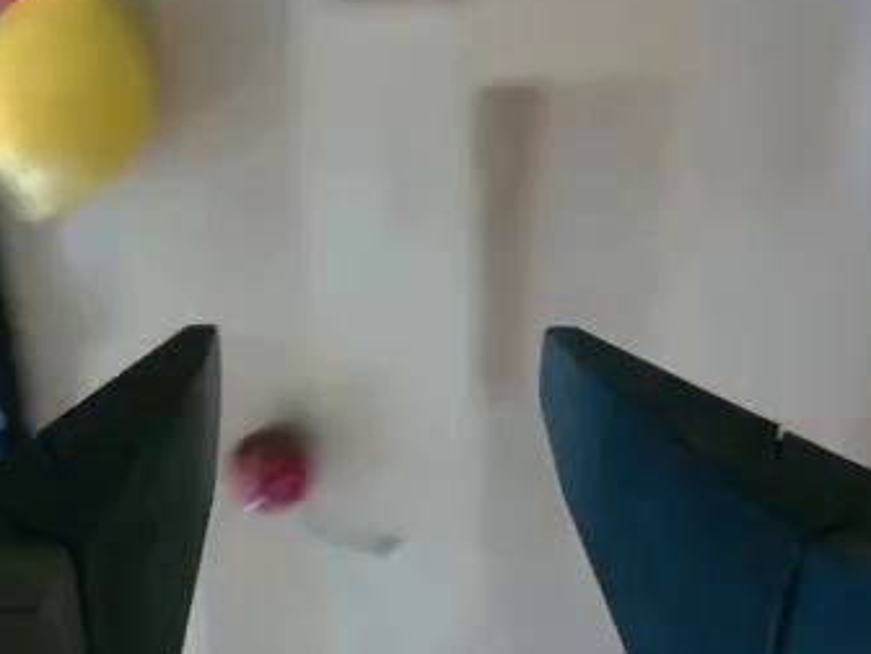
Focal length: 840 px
In this frame rotated by 180 degrees, is the small red fruit at 270,468 to the left or right of the lemon?
Options: left | right

left

Should a rope on the lemon be pulled rightwards to centre it in the frame?
Options: yes | no

yes

In which direction, right or left, would the small red fruit at 270,468 travel across the frame if it were brought toward the middle?
Options: right | left

right

Discarding the one that sits higher in the picture, which of the lemon or the small red fruit at 270,468 is kept?
Options: the small red fruit | the lemon

the small red fruit

